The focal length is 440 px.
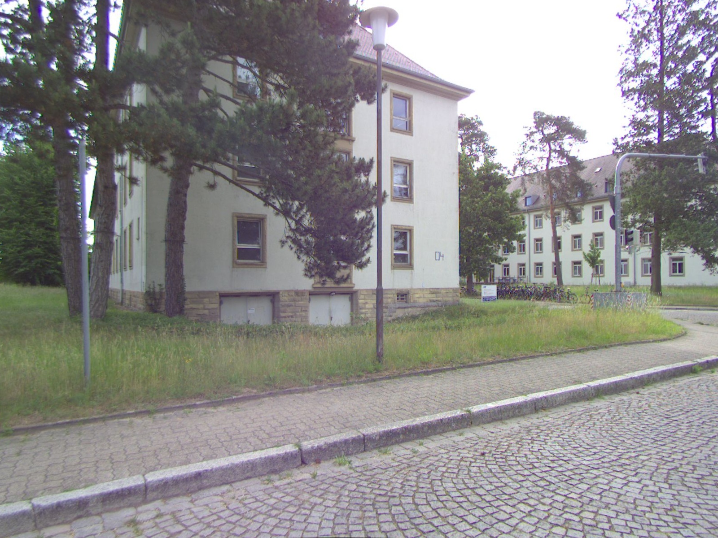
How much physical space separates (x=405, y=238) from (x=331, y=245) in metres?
11.7

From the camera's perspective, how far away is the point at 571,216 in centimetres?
5412

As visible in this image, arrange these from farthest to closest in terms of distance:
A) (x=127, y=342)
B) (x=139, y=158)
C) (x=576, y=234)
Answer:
1. (x=576, y=234)
2. (x=139, y=158)
3. (x=127, y=342)

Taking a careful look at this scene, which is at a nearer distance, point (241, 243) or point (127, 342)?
point (127, 342)

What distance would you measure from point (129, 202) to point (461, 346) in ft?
60.7

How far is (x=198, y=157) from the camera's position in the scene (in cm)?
866

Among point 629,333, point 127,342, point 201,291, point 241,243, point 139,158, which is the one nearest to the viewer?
point 127,342

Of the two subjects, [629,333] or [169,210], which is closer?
[629,333]

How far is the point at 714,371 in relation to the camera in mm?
7632

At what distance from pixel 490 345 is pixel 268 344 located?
162 inches

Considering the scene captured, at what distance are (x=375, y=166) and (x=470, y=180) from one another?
32.8m

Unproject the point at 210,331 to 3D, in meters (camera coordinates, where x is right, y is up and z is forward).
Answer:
(-3.06, -1.23, 9.01)

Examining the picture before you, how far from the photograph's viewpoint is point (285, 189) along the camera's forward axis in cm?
1082

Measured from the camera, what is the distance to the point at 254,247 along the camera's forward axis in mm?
21850

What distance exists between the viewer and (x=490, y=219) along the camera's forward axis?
3658 centimetres

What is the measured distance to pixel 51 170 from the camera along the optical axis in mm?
8110

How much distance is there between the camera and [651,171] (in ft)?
97.1

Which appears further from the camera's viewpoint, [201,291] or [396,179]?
[396,179]

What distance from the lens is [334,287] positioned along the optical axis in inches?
846

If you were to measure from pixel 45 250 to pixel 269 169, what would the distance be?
41.3 metres

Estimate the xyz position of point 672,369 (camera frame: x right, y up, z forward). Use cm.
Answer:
(543, -168, 784)

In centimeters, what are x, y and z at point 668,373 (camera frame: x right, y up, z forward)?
(526, -171, 769)

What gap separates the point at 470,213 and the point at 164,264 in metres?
28.0
